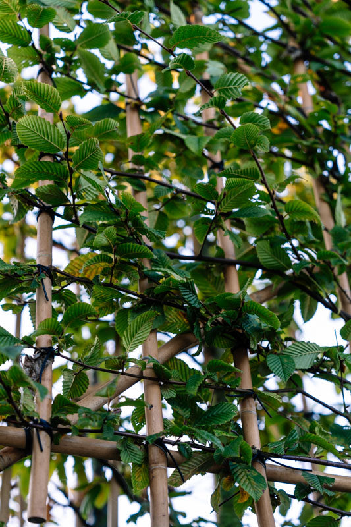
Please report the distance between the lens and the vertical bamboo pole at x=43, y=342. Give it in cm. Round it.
116 cm
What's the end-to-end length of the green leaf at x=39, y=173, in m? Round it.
0.08 m
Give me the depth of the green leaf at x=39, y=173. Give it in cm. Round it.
121 cm
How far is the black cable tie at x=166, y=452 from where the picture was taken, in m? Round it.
1.18 m
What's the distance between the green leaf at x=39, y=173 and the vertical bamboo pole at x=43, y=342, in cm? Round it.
24 cm
